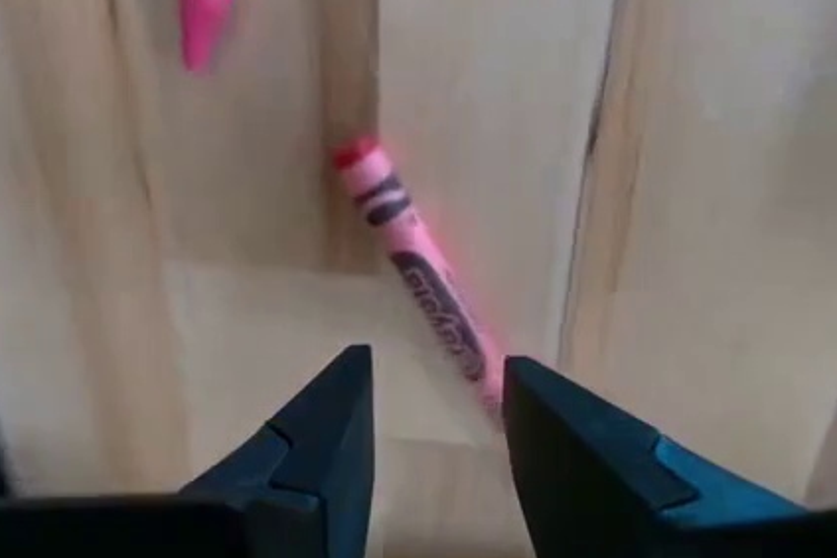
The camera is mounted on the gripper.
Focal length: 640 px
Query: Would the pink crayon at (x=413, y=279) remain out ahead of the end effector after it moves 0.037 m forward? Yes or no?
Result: No.
